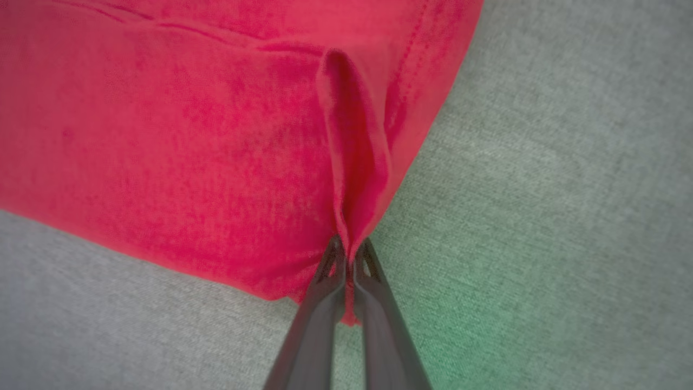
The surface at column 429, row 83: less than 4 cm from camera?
No
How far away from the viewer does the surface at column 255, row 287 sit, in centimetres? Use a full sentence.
Measured from the camera, the surface at column 255, row 287 is 9.4 cm away.
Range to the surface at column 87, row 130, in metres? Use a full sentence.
From the lens, the surface at column 87, row 130 is about 0.092 m away.
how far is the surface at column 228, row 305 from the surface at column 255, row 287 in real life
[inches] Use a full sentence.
A string stretched from the surface at column 255, row 287 to the surface at column 228, row 305 would measure 0.7 in.
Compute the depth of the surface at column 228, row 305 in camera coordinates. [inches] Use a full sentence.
In this image, the depth of the surface at column 228, row 305 is roughly 4.0 in.
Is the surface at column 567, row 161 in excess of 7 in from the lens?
No
